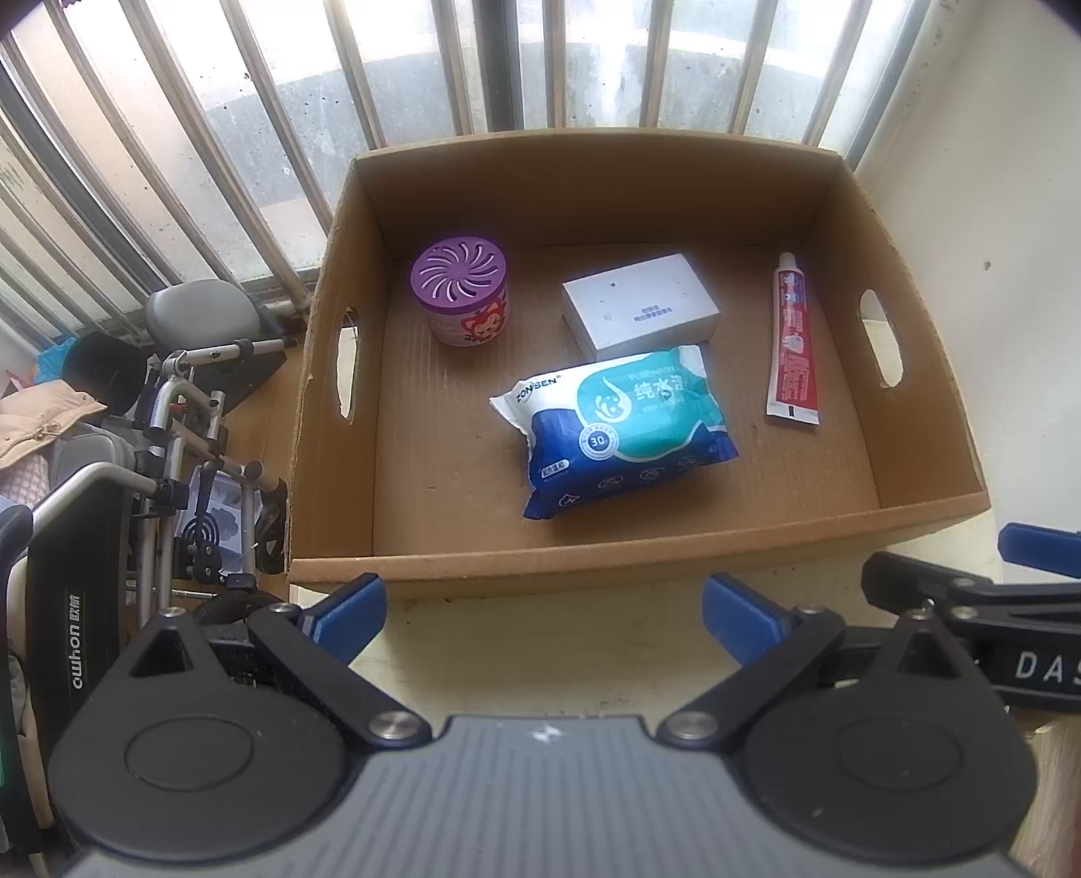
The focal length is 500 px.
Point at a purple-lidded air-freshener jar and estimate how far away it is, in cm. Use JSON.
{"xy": [459, 279], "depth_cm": 29.4}
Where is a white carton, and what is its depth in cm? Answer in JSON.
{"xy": [643, 306], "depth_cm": 30.2}
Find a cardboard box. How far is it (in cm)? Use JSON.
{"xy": [411, 489], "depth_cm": 30.1}
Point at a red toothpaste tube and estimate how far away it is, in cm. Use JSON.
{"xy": [794, 394], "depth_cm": 31.2}
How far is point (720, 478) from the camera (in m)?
0.302
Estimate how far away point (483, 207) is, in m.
0.325
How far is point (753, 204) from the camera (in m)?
0.323
